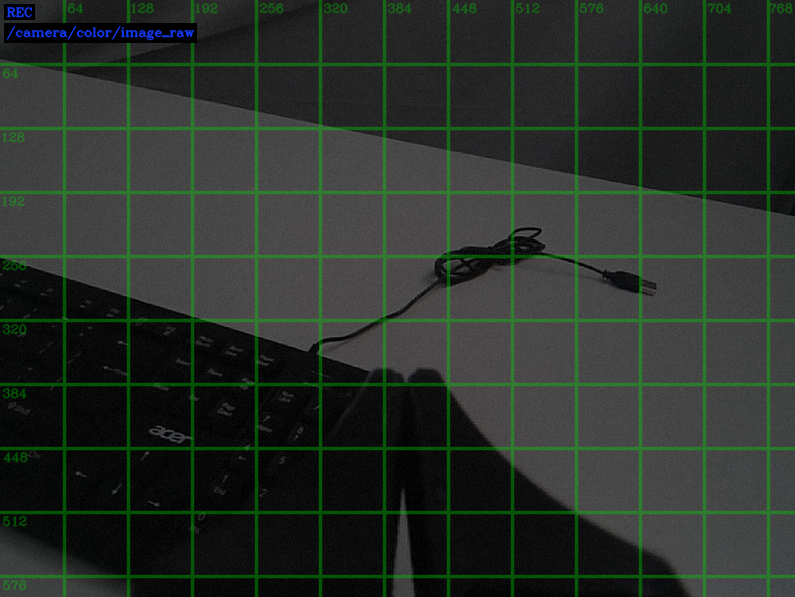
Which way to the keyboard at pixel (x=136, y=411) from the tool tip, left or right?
left

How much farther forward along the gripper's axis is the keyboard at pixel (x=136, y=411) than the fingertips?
16.6 cm

